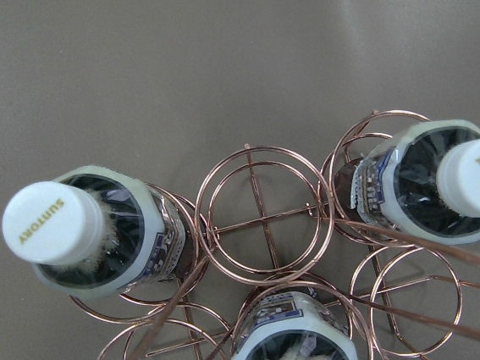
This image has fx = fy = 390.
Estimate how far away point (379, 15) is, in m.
0.37
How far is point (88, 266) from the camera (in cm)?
16.7
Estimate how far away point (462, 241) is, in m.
0.18
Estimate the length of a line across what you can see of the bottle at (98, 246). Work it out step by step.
Actual size ≈ 5.9 cm
Opposite edges: (77, 169), (111, 294)
Apparent size = sqrt((111 - 77)^2 + (294 - 169)^2) = 130 px
